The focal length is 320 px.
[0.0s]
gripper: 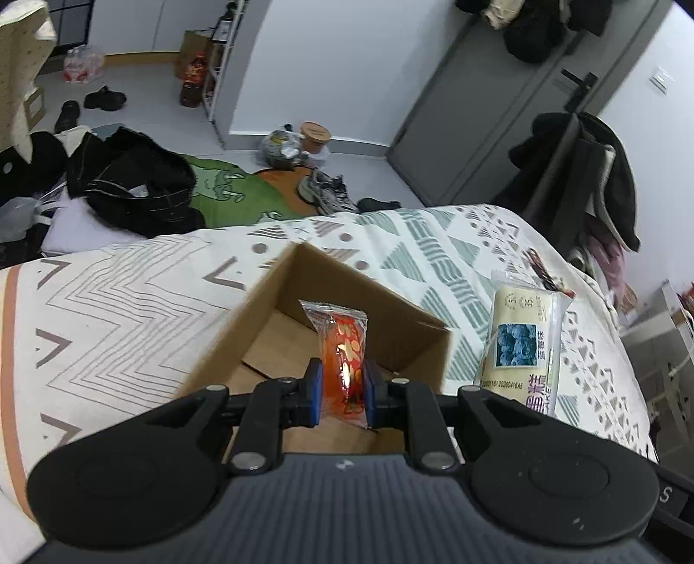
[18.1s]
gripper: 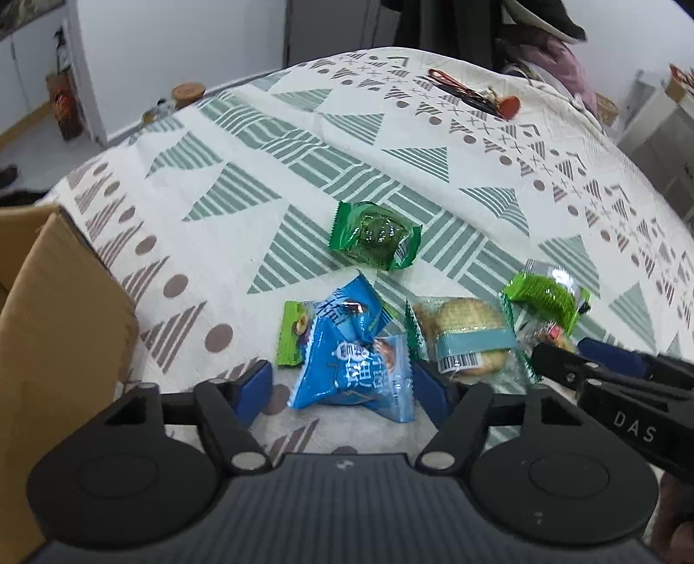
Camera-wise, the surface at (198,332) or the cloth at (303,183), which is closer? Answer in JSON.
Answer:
{"value": "surface at (198,332)"}
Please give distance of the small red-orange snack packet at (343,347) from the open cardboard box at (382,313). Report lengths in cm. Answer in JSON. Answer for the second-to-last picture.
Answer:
{"value_cm": 13.6}
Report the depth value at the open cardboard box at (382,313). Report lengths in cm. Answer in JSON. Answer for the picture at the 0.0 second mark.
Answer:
{"value_cm": 28.1}
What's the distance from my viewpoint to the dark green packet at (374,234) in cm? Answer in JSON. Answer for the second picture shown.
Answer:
{"value_cm": 19.4}
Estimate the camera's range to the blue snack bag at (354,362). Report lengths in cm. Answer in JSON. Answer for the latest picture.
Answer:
{"value_cm": 14.6}
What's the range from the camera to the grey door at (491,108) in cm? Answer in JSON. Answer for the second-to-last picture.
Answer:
{"value_cm": 118.5}
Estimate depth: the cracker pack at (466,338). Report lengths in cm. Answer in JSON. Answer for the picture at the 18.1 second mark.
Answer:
{"value_cm": 16.1}
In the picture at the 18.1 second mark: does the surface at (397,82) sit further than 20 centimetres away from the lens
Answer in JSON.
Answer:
{"value": true}
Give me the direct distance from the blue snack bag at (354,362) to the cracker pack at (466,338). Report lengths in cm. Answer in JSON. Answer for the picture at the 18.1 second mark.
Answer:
{"value_cm": 6.3}
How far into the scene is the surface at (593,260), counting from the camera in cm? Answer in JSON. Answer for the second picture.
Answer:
{"value_cm": 23.4}
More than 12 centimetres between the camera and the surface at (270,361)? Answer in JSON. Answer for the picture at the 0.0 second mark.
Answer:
{"value": true}
